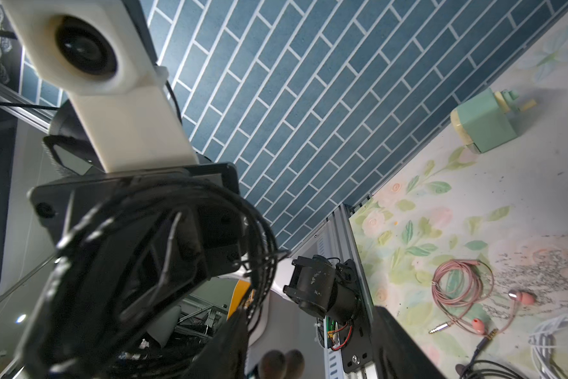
Horizontally, the pink earbud at pixel x=521, y=296 is offset from the gripper to the right.
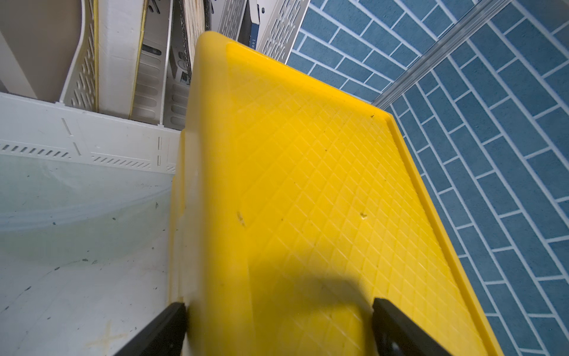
Horizontally, the pulled-out yellow plastic drawer at pixel x=307, y=230 is offset from the gripper to the right.
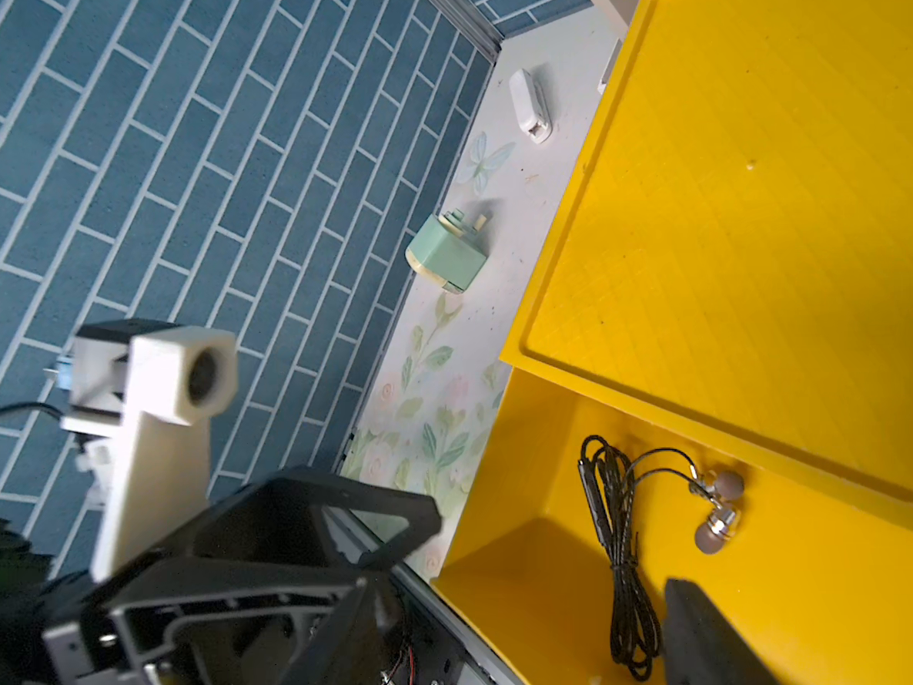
Horizontally, the yellow drawer at pixel x=810, y=283 is offset from the gripper to the right.
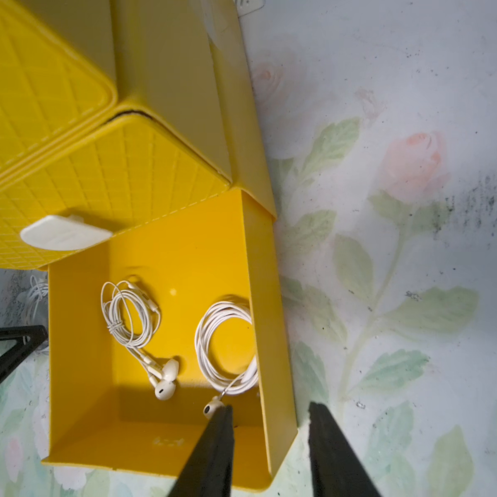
Horizontally, the pulled-out yellow plastic drawer at pixel x=200, y=256 is offset from the gripper to the left.
